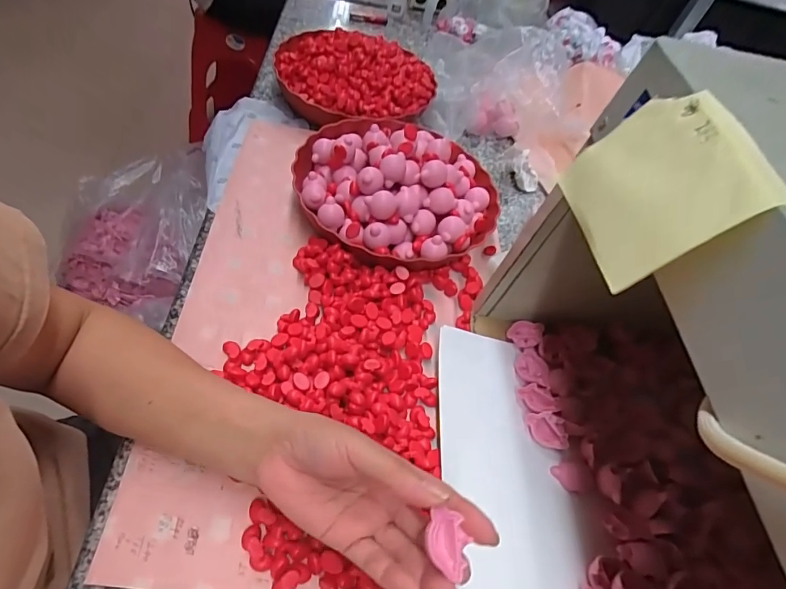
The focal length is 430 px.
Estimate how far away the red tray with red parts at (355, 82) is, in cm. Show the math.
Edge pixels: (277, 80), (432, 70)
Physical span: about 22.8 cm
Span in pixels = sqrt((432 - 277)^2 + (80 - 70)^2) = 155 px
Depth = focal length * physical span / span in pixels = 430 * 22.8 / 155 = 63.3 cm
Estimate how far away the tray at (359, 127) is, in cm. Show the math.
Edge pixels: (295, 194), (498, 194)
Physical span: about 23.5 cm
Span in pixels = 498 - 295 = 203 px
Depth = focal length * physical span / span in pixels = 430 * 23.5 / 203 = 49.8 cm
